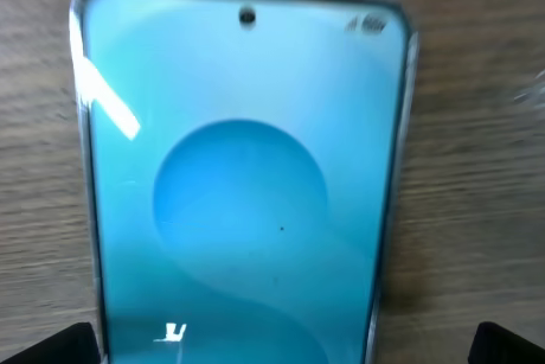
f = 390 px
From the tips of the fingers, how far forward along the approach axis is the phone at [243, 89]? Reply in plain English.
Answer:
2 centimeters from the fingertips.
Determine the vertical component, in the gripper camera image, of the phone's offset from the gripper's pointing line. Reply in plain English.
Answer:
6 centimeters up relative to the gripper axis.
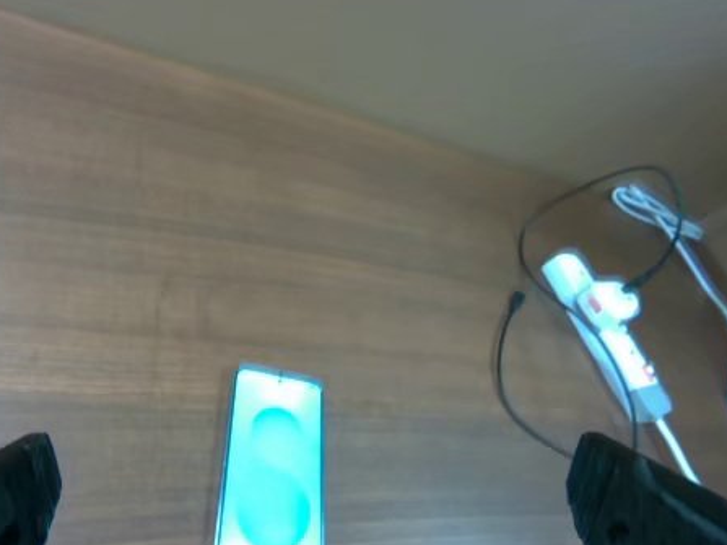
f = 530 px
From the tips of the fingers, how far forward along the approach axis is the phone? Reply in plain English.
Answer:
17 centimeters from the fingertips.
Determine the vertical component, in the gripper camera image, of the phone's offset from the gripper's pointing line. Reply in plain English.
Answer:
20 centimeters down relative to the gripper axis.
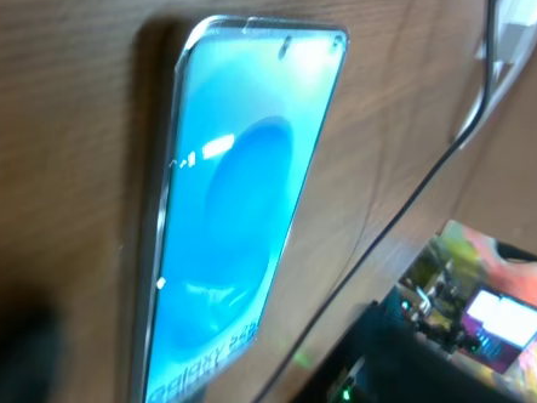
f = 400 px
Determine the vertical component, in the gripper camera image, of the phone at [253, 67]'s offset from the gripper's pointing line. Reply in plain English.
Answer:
6 centimeters up relative to the gripper axis.
